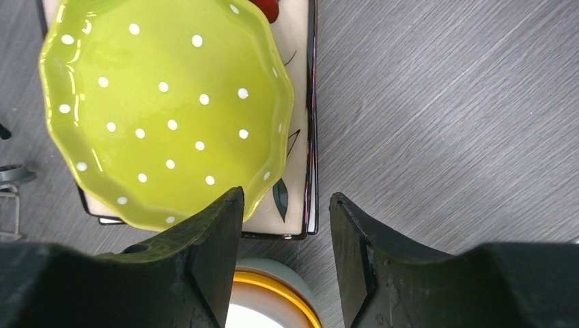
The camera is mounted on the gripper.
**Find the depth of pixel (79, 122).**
It's roughly 9.4 in from the lens.

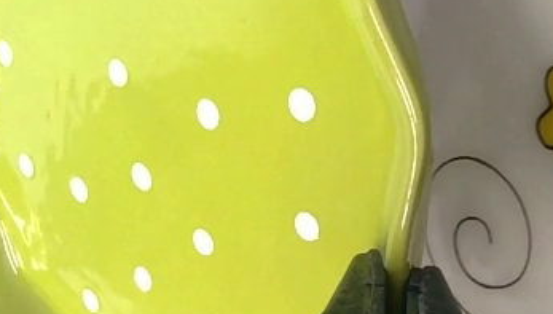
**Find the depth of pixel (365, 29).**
It's roughly 5.3 in from the lens.

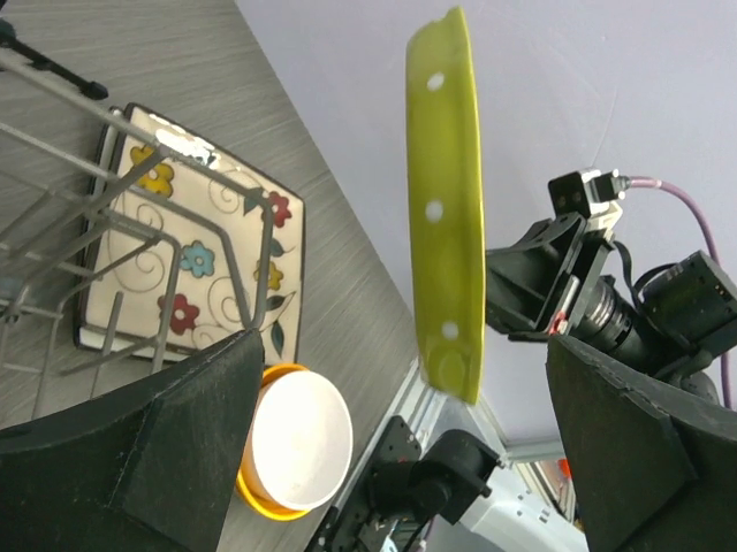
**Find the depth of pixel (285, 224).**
It's roughly 22.4 in from the lens.

